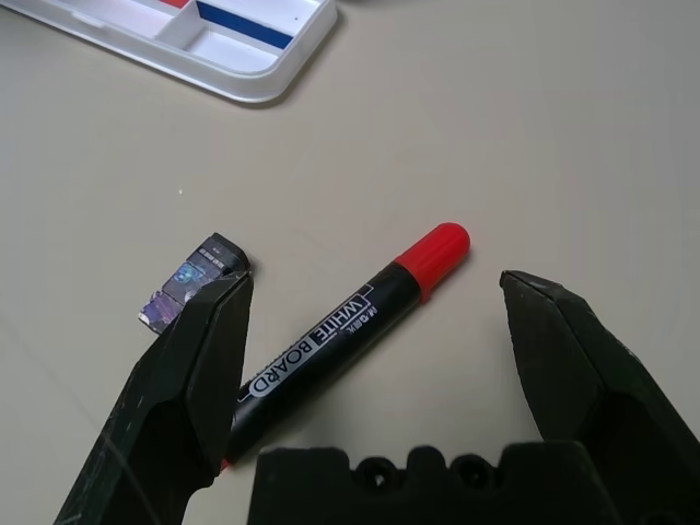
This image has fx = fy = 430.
| camera depth of the black label at column 328, row 328 | 0.15 meters |
| the spot at column 255, row 263 distance from lens | 0.18 meters |
| Euclidean distance the black label at column 328, row 328 to the spot at column 537, row 91 | 0.15 meters |
| the spot at column 537, row 91 camera distance | 0.21 meters |
| the spot at column 182, row 179 observed depth | 0.19 meters |
| distance camera to the spot at column 140, row 66 | 0.22 meters |
| camera depth of the spot at column 66, row 101 | 0.20 meters |
